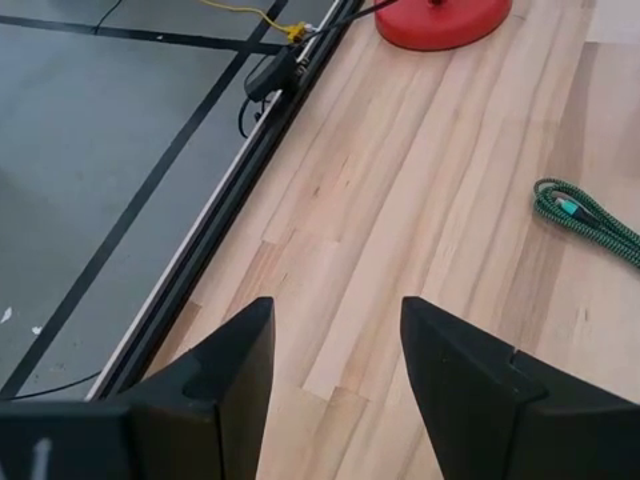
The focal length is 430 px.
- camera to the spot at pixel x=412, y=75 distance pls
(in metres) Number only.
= 0.46
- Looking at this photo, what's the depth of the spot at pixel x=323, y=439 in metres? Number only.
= 0.30
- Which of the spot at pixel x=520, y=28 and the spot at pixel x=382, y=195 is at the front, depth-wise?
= spot at pixel x=382, y=195
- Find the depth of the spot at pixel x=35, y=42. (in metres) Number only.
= 2.52
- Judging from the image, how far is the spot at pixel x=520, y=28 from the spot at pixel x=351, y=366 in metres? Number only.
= 0.39
